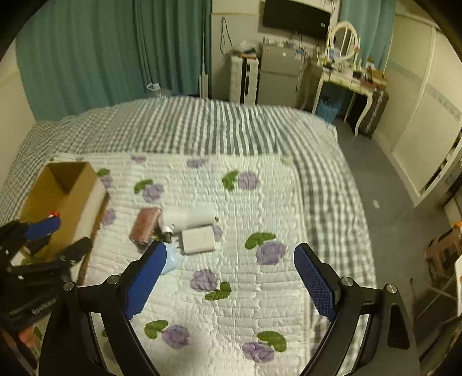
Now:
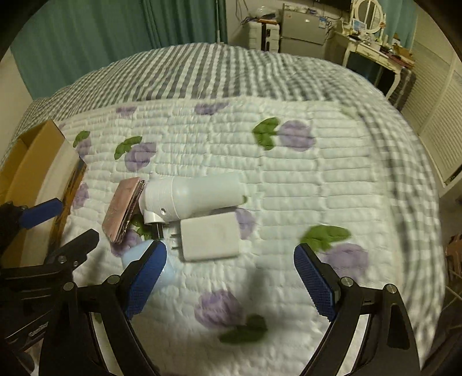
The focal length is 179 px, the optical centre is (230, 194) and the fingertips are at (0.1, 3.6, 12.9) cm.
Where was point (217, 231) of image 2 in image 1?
[202, 237]
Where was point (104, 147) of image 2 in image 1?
[124, 184]
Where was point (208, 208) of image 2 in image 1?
[197, 225]
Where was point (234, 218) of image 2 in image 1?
[211, 230]
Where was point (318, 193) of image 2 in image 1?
[259, 214]
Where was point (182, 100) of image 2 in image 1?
[178, 156]
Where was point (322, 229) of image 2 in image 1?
[259, 234]
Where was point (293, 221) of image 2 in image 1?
[243, 230]
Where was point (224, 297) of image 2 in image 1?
[206, 273]
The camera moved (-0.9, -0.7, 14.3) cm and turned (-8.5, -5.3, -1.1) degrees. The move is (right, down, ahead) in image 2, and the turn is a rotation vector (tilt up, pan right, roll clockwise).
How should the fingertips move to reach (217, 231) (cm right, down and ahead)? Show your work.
Same point in image 1: (202, 237)
Lens distortion: too large to triangulate
Depth by eye ≈ 15.4 cm
Right of the camera = (x - centre x) × depth / focal length = (217 - 230) × 15.4 / 179 = -1.1 cm
Down from the camera = (y - centre y) × depth / focal length = (231 - 194) × 15.4 / 179 = 3.2 cm
From the fingertips = (right, down, depth) - fingertips = (-1.1, 3.2, 15.4) - (0.1, 3.6, 12.9) = (-1.2, -0.4, 2.5) cm
Between the fingers? no
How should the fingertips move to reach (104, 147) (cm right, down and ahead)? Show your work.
Same point in image 1: (124, 184)
Lens distortion: too large to triangulate
Depth by eye ≈ 21.2 cm
Right of the camera ≈ -19.0 cm
Down from the camera ≈ -7.0 cm
From the fingertips = (right, down, depth) - fingertips = (-19.0, -7.0, 21.2) - (0.1, 3.6, 12.9) = (-19.1, -10.6, 8.3) cm
Between the fingers? no
